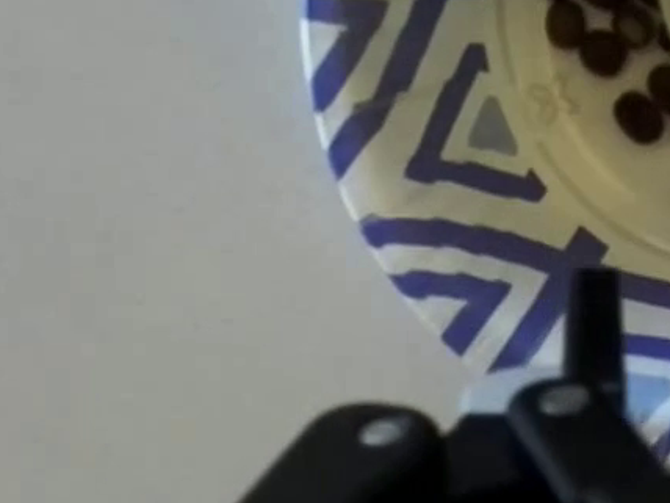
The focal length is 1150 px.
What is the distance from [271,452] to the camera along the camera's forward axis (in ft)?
0.861

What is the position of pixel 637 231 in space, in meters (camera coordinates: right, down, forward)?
(0.056, -0.004, 0.208)

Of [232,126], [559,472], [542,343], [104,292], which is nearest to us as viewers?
[559,472]

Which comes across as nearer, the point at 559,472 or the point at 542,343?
the point at 559,472

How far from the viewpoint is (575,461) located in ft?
0.359

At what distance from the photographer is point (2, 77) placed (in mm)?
269

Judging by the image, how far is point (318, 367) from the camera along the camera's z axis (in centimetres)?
25.4

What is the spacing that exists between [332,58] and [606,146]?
0.181 ft

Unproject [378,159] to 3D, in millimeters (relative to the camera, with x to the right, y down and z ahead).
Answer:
(7, -15, 191)

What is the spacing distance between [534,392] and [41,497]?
0.630 feet

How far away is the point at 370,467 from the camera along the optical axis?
0.113 metres

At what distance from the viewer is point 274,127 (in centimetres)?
24.6

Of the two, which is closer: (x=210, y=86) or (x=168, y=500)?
(x=210, y=86)

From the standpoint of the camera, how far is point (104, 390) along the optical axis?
0.906 feet

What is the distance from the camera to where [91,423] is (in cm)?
28.0

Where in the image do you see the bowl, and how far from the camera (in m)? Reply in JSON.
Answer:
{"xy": [415, 137], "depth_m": 0.194}

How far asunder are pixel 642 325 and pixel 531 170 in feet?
0.115

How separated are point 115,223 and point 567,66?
0.109 m
